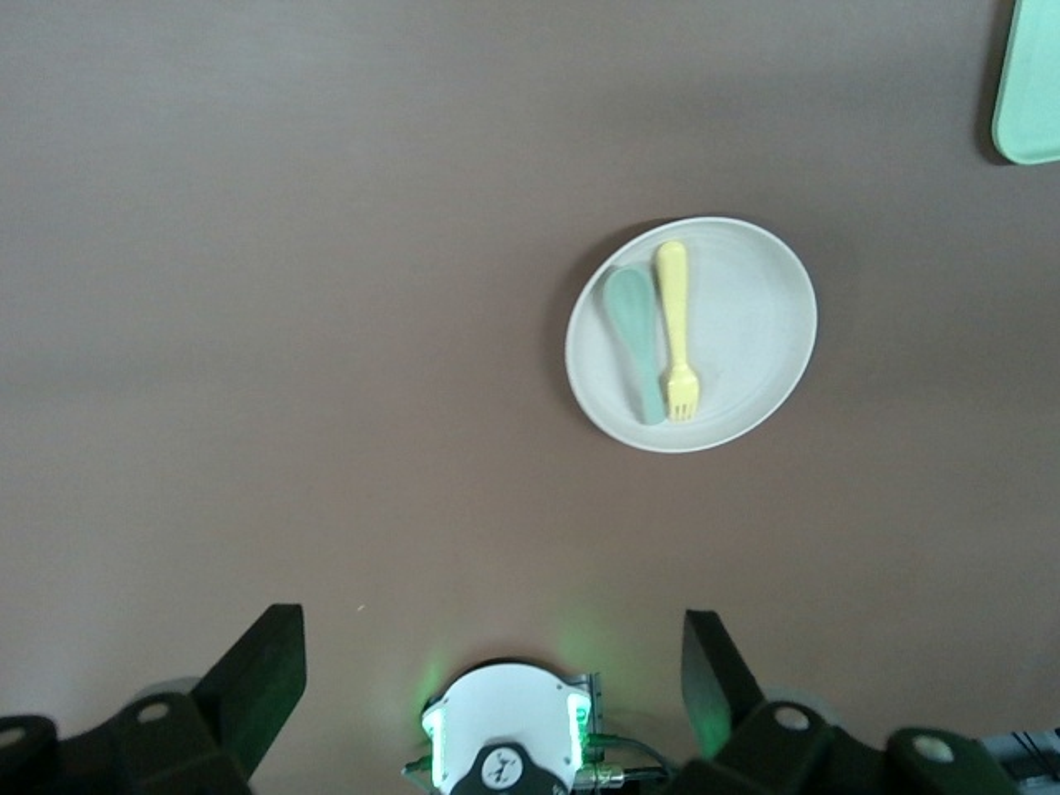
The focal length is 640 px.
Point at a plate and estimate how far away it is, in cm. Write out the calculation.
Location: (754, 323)
Edge pixels: (588, 417), (792, 254)
Span in pixels = sqrt((792 - 588)^2 + (417 - 254)^2) = 261 px
Physical span: about 20.1 cm
Depth = focal length * physical span / span in pixels = 640 * 20.1 / 261 = 49.3 cm
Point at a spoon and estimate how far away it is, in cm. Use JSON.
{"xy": [633, 340], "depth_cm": 50.8}
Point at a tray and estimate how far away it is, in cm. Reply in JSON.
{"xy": [1031, 91], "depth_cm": 45.0}
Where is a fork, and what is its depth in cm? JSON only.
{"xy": [674, 323], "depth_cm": 51.2}
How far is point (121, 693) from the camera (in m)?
0.676
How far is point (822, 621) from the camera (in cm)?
69.3
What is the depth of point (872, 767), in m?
0.101
